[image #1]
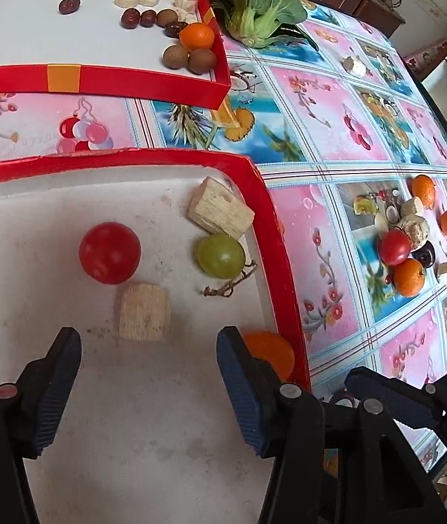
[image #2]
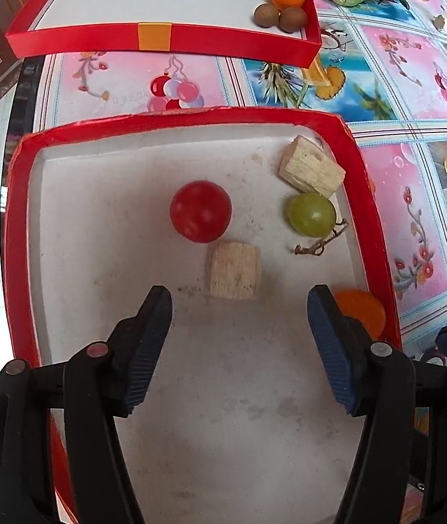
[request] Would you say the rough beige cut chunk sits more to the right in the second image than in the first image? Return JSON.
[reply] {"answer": "yes"}
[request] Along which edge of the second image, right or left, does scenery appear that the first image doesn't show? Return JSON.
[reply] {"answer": "left"}
